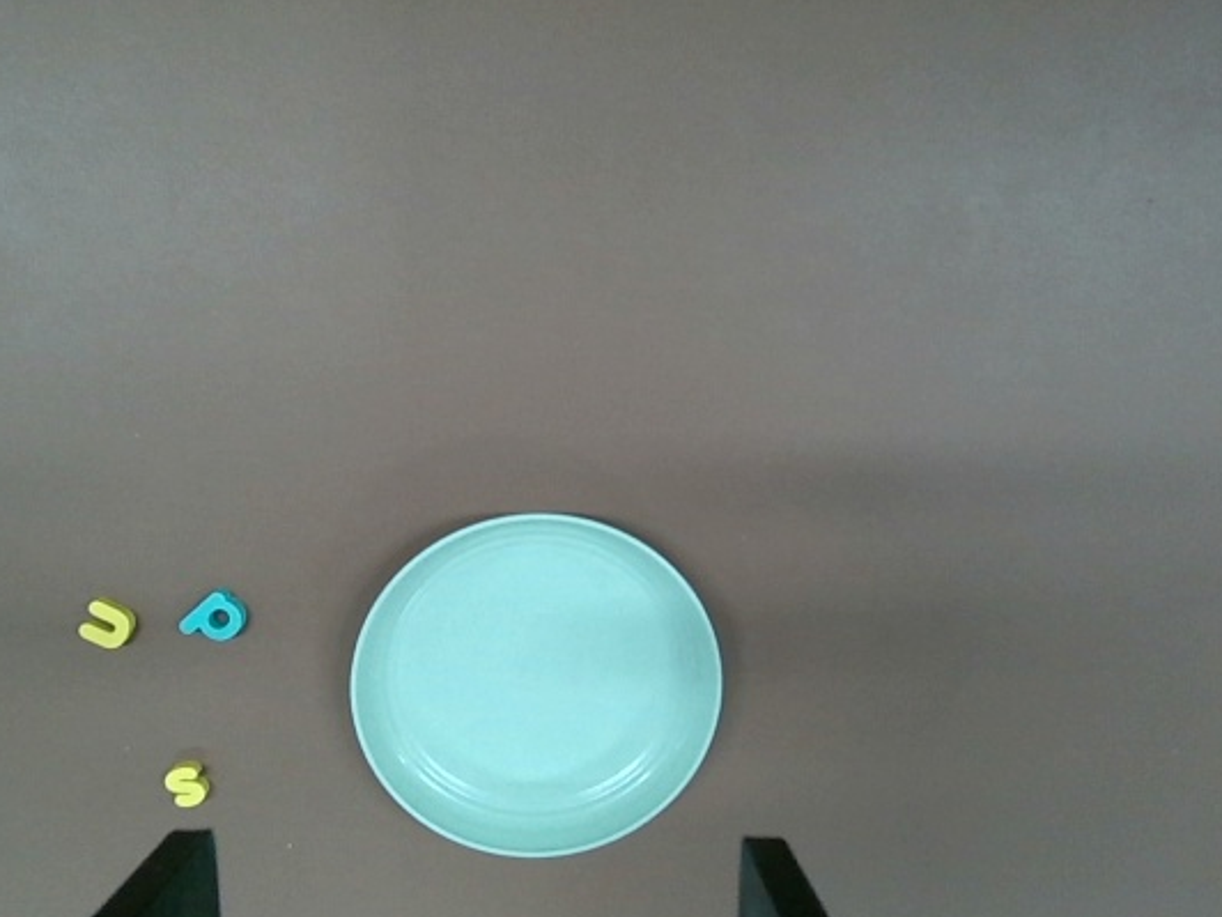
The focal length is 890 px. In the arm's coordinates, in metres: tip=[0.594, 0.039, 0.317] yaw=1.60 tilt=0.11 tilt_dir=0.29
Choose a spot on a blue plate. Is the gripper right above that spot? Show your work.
Blue plate: pixel (536, 672)
Where the gripper would land: (501, 523)
Offset right in the image ≈ 0.017 m
Offset up in the image ≈ -0.090 m
Image right, in the arm's axes = (cos(yaw), sin(yaw)) = (cos(1.60), sin(1.60)) = (-0.029, 1.000)
Image up, in the arm's axes = (-sin(yaw), cos(yaw)) = (-1.000, -0.029)
Move = offset right × image right + offset up × image up = 0.017 × (-0.029, 1.000) + (-0.090) × (-1.000, -0.029) = (0.090, 0.020) m
Goal = tip + move = (0.594, 0.039) + (0.090, 0.020) = (0.684, 0.059) m
Length of the move = √(0.090² + 0.020²) = 0.092 m
Lined up (within 0.02 m)? 0.092 ≥ 0.02, so no
